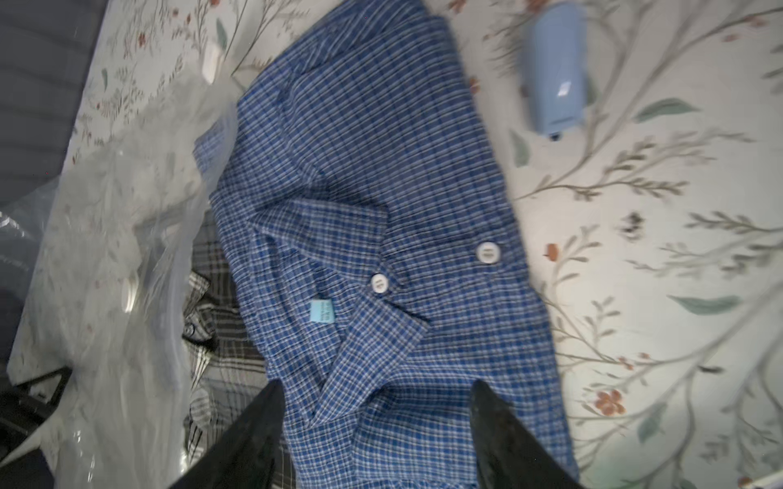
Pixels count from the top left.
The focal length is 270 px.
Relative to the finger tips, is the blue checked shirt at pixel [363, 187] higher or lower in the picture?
In the picture, the blue checked shirt at pixel [363, 187] appears higher than the finger tips.
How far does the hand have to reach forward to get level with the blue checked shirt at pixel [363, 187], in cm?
13.6 centimeters or so.
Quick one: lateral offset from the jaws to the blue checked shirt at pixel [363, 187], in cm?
Should be 1.6 centimeters to the left.
